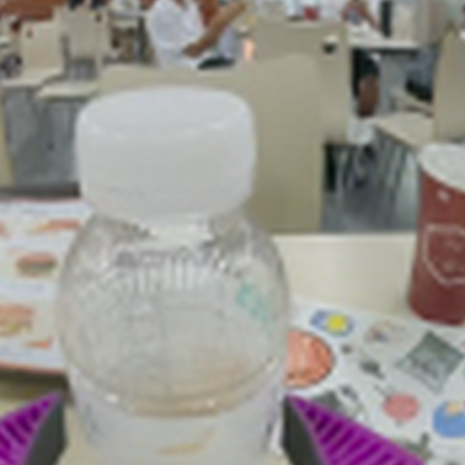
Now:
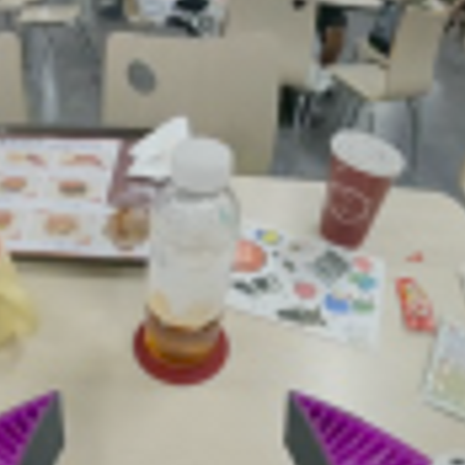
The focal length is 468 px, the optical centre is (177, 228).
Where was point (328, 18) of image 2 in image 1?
[361, 70]
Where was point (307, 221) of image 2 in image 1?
[387, 292]
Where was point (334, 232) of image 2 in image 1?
[431, 303]
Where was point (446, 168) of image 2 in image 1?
out of view
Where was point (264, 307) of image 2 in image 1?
hidden
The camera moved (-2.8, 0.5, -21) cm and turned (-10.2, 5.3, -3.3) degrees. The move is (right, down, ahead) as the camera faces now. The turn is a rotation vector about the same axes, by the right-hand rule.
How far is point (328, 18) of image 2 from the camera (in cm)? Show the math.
Same point in image 1: (361, 70)
Lens distortion: too large to triangulate
Depth by eye ~ 255.9 cm
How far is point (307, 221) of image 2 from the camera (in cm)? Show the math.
Same point in image 1: (387, 292)
Lens distortion: too large to triangulate
Depth by eye ~ 59.7 cm
